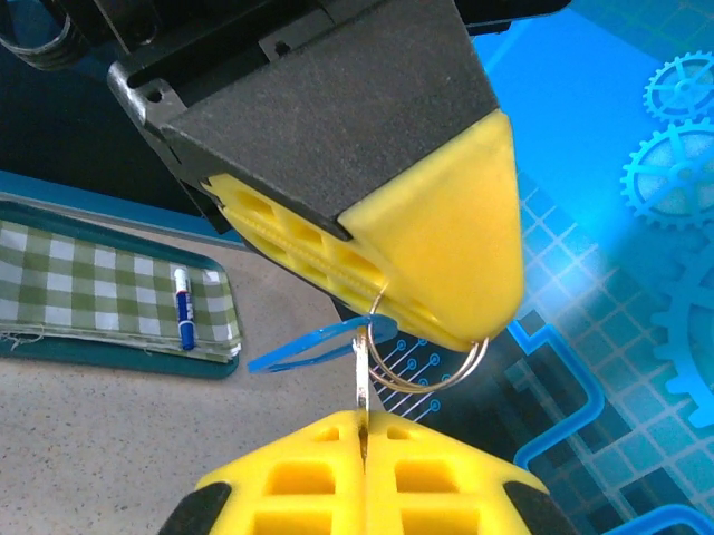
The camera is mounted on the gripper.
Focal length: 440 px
I'd like to know which is nearer the camera: the cloth located at 89,284 or point 298,464.
Answer:
point 298,464
What's the additional depth of point 296,298 compared with point 569,70? Answer in m.
Answer:
0.179 m
i need the depth for the blue pen located at 184,310
Answer in m.
Answer:
0.565 m
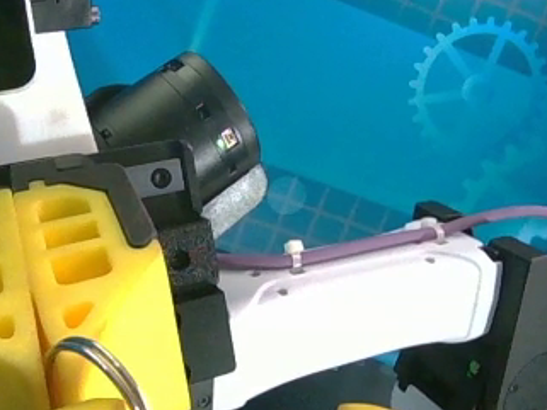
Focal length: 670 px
I'd like to know which is nearer the camera: point 186,99 or point 31,405.
Answer:
point 31,405
What's the additional depth of point 273,164 compared with point 530,332? Answer in m.
Answer:
0.355 m
i need the depth for point 467,75
Answer in m.
Answer:
0.739 m
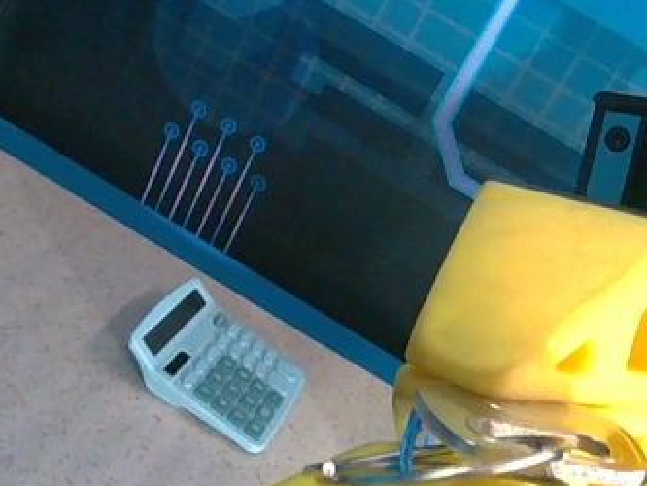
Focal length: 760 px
I'd like to know which is nearer the camera: point 529,370 or the pale blue calculator located at 216,366.
Answer:
point 529,370
i need the depth for point 2,175
Answer in m.
Answer:
0.793 m
